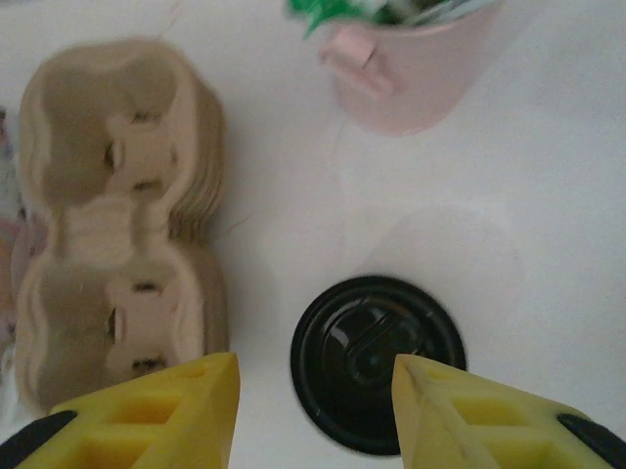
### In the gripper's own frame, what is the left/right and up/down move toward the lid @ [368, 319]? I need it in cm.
right by 2.9 centimetres / down by 6.6 centimetres

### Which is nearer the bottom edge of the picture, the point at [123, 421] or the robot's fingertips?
the point at [123, 421]

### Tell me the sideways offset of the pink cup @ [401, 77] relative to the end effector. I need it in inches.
right by 1.7 inches

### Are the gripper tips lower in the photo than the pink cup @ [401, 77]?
yes

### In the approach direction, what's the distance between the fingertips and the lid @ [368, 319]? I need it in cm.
10.1 centimetres

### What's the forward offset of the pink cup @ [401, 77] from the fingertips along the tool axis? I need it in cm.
13.6 centimetres

